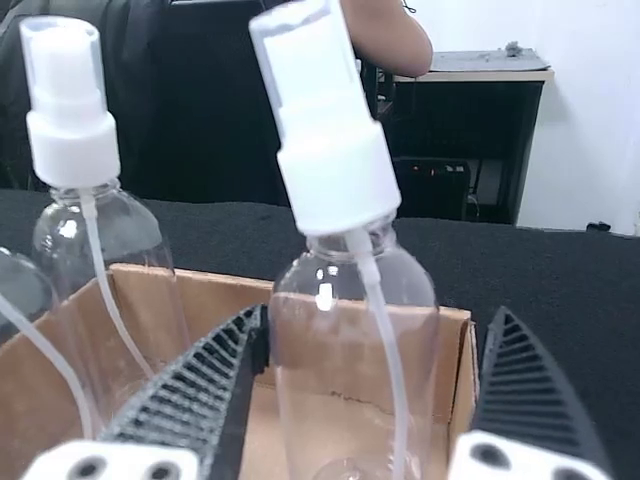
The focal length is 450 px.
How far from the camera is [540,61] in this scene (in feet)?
5.366

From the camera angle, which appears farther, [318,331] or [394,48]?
[394,48]

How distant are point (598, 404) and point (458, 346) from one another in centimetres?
7.2

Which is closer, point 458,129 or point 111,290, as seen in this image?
point 111,290

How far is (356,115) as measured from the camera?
109mm

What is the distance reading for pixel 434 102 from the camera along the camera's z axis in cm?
179.3

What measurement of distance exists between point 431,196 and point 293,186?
1.855 m

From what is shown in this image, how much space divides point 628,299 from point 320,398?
0.202 metres

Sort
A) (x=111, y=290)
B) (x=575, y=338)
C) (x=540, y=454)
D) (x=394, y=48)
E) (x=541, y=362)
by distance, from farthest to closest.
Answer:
(x=394, y=48), (x=575, y=338), (x=111, y=290), (x=541, y=362), (x=540, y=454)

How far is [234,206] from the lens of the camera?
1.235 feet

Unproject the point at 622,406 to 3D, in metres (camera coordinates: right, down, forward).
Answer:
(0.123, 0.068, 0.181)

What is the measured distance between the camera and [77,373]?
0.149m

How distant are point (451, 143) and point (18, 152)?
1653mm

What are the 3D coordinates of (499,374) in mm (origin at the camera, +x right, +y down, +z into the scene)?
(37, 28, 91)

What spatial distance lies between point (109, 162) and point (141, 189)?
49.1 cm

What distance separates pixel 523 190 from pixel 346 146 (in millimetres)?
1976

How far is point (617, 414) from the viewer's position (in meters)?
0.177

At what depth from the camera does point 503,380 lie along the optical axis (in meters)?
0.089

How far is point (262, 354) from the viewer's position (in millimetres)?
118

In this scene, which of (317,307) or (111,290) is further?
(111,290)

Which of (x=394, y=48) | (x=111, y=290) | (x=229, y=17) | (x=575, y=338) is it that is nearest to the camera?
(x=111, y=290)

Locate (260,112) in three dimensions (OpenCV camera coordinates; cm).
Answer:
(-6.6, -15.2, 56.0)

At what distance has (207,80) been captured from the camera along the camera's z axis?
53.2 cm
